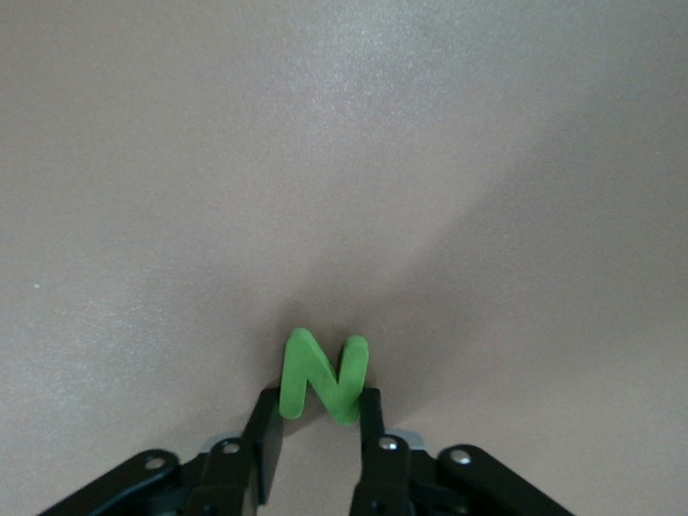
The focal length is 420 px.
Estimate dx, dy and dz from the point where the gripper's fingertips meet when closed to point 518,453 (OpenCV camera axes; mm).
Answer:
(80, 18, 1)

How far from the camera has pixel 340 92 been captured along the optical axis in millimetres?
143

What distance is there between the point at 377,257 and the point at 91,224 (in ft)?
0.34

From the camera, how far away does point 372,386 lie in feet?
0.52

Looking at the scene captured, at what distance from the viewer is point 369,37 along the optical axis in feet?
0.46

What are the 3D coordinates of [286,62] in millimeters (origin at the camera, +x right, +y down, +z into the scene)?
(-20, -67, 141)

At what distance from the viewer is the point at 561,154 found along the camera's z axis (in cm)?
14.8

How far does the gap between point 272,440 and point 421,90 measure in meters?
0.13

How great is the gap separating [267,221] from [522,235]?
93 millimetres

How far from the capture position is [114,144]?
0.14 m

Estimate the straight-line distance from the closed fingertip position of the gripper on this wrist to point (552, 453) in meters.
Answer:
0.10

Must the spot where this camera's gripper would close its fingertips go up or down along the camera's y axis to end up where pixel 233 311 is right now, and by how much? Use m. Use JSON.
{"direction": "up", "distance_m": 0.041}

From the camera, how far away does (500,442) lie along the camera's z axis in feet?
0.54

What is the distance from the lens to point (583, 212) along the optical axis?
0.497ft

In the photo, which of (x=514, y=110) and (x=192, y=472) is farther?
(x=514, y=110)

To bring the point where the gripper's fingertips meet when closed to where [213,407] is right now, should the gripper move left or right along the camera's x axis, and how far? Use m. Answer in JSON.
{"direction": "left", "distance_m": 0.040}

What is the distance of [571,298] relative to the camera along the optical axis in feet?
0.51

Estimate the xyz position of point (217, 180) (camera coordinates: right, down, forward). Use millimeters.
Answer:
(-45, -28, 146)

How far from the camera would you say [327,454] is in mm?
163

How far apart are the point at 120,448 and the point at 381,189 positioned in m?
0.14

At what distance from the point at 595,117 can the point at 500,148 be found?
36 mm

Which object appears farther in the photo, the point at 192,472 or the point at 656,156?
the point at 656,156

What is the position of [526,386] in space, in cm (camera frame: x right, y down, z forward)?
(7.0, 4.9, 16.1)

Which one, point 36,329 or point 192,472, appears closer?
point 192,472

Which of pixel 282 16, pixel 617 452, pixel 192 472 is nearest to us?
pixel 192 472

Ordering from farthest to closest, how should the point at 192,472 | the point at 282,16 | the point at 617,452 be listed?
1. the point at 617,452
2. the point at 282,16
3. the point at 192,472

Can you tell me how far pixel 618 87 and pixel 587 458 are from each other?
0.14 metres
